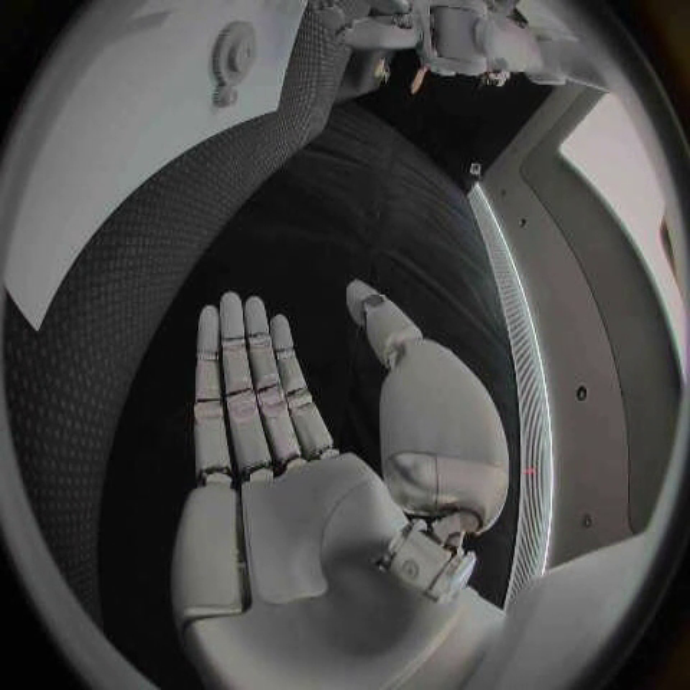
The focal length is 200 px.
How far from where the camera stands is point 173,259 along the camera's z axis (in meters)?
0.181

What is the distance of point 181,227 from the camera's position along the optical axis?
17.5 cm

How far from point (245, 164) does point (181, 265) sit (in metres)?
0.171

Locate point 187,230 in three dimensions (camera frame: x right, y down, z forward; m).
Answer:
(-0.196, -0.118, 0.188)

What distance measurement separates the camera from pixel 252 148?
24.3 centimetres

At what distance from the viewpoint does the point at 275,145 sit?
312 mm

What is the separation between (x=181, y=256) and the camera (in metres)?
0.197

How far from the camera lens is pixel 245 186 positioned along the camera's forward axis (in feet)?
0.932

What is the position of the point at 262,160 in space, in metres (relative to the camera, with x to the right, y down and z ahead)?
(-0.151, -0.288, 0.296)

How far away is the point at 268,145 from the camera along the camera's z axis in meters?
0.286

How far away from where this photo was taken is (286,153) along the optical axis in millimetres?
386

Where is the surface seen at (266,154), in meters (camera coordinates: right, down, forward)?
(-0.145, -0.303, 0.300)

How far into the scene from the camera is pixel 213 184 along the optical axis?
0.198 metres
